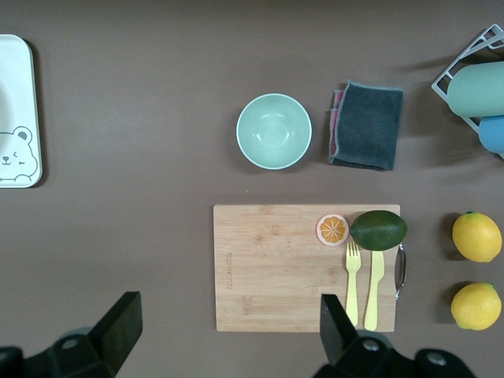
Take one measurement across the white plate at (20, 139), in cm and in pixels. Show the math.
Real span ≈ 26.3 cm
Edges: (20, 38), (20, 187)
Span in pixels = 187 - 38 = 149 px
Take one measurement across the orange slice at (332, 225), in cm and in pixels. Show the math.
Real span ≈ 5.6 cm
Edges: (332, 214), (332, 246)
Span in pixels = 246 - 214 = 32 px
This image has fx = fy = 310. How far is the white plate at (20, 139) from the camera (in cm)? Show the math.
Depth = focal length × real span / span in pixels = 310 × 26.3 / 149 = 54.7 cm
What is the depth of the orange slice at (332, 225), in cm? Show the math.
Depth = focal length × real span / span in pixels = 310 × 5.6 / 32 = 54.2 cm
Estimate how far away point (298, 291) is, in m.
0.55
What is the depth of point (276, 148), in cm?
52.8
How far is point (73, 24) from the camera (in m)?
0.53
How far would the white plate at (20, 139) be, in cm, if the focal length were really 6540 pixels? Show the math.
Depth = focal length × real span / span in pixels = 6540 × 26.3 / 149 = 1154.4 cm
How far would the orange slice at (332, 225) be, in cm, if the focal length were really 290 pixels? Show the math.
Depth = focal length × real span / span in pixels = 290 × 5.6 / 32 = 50.8 cm
